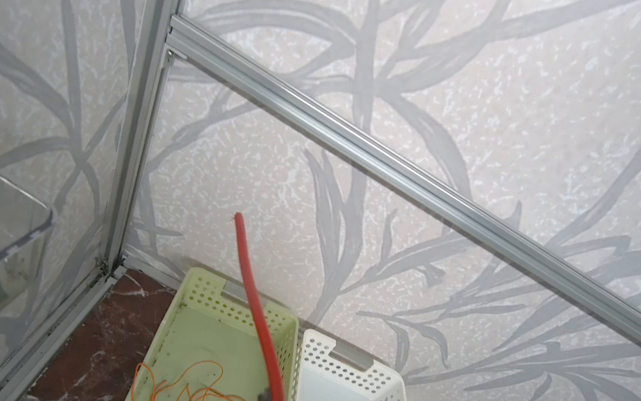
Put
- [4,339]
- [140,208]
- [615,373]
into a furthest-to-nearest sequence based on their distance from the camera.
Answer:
[615,373]
[140,208]
[4,339]

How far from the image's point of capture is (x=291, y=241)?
1.832ft

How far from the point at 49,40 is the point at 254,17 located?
22.0 centimetres

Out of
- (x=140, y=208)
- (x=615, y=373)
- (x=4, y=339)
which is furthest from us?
(x=615, y=373)

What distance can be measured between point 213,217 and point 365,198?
0.820 ft

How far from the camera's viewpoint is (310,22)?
0.414 m

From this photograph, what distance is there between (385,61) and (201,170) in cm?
29.6

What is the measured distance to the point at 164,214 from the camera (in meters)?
0.551

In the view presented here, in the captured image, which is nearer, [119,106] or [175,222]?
[119,106]

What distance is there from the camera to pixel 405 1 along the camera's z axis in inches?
15.82

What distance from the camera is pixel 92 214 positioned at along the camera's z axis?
477 mm

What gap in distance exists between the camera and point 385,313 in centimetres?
61.6

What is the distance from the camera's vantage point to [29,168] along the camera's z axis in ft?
1.012

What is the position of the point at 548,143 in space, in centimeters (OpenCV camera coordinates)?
(27.8, -6.2, 46.2)

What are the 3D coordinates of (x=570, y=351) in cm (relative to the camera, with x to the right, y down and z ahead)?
(42.8, 24.8, 61.8)

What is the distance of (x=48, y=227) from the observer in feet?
0.499

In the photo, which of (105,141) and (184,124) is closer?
(105,141)

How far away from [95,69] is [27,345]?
37.9 centimetres

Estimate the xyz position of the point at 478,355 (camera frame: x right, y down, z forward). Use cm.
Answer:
(28.9, 27.2, 64.2)

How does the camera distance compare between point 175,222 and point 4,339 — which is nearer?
point 4,339

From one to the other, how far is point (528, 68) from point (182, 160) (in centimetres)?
46.0

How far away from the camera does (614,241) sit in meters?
0.515

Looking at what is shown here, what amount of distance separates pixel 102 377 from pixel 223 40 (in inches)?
17.63
